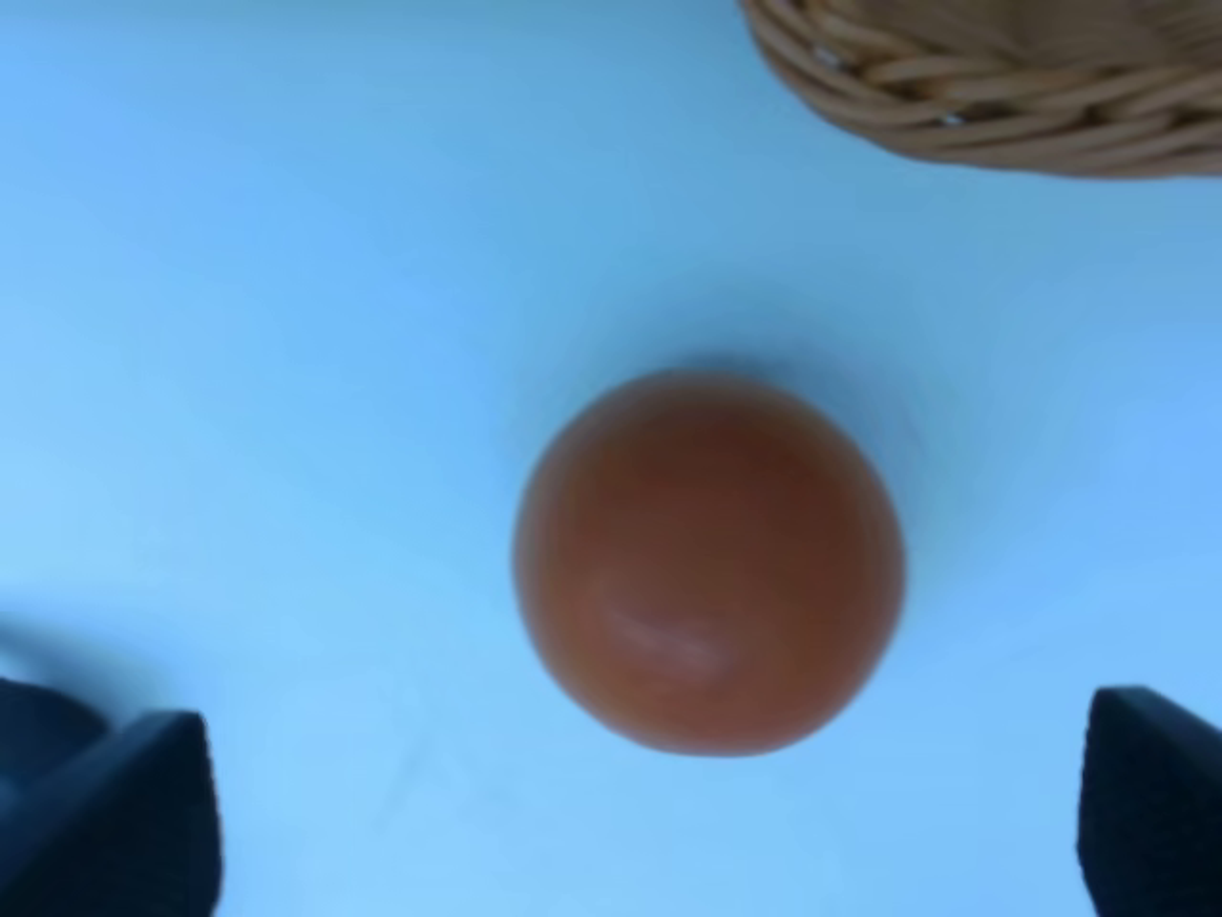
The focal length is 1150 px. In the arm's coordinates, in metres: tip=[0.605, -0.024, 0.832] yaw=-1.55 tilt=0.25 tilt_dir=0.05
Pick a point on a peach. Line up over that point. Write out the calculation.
Peach: at (709, 558)
Going straight down, the gripper lands at: (641, 612)
Error right in the image ≈ 0.010 m
Error up in the image ≈ 0.008 m
Image right, in the arm's axes = (cos(yaw), sin(yaw)) = (cos(-1.55), sin(-1.55)) = (0.021, -1.000)
Image up, in the arm's axes = (-sin(yaw), cos(yaw)) = (1.000, 0.021)
Move = error right × image right + error up × image up = 0.010 × (0.021, -1.000) + 0.008 × (1.000, 0.021) = (0.008, -0.010) m
Target = tip + move = (0.605, -0.024) + (0.008, -0.010) = (0.613, -0.034) m
Distance to move = √(0.008² + (-0.010)²) = 0.013 m
Lined up before moving (within 0.02 m)? 0.013 < 0.02, so yes
